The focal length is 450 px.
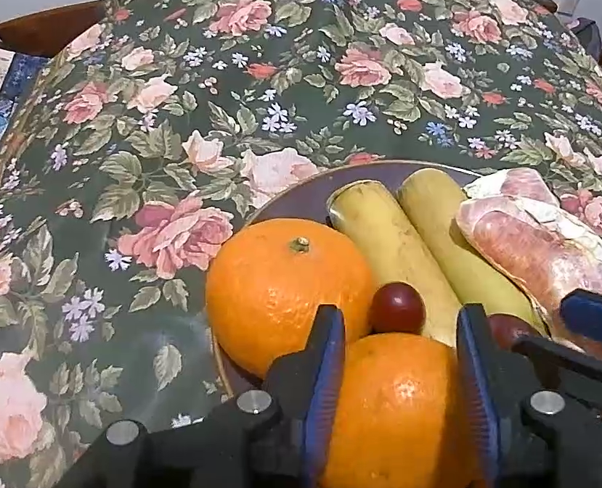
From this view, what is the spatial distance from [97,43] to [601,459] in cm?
53.3

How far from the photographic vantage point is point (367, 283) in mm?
160

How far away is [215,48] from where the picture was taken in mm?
376

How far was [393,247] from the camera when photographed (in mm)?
186

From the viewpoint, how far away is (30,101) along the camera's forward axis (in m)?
0.409

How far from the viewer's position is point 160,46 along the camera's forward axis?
1.274 feet

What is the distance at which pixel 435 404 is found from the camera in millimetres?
113

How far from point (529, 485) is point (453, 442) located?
0.168ft

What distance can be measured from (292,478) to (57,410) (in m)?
0.136

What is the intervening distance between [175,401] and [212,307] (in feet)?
0.159

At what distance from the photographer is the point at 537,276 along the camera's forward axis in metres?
0.166

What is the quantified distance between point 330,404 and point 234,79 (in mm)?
283

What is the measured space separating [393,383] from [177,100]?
245 mm

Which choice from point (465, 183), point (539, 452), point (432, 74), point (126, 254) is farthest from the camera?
point (432, 74)

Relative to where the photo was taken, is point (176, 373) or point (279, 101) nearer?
point (176, 373)

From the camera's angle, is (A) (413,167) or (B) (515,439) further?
(A) (413,167)

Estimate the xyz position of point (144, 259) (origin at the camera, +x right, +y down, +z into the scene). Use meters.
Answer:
(-0.080, 0.009, 0.217)

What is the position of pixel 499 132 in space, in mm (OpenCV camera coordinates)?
(149, -85, 305)

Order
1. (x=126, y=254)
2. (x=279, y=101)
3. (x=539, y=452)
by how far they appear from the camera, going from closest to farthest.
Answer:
(x=539, y=452) → (x=126, y=254) → (x=279, y=101)

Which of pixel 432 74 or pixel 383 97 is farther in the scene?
pixel 432 74

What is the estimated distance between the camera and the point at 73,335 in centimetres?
18.1

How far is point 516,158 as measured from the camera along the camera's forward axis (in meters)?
0.281

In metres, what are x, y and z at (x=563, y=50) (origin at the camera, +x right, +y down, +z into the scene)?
(0.293, -0.223, 0.410)
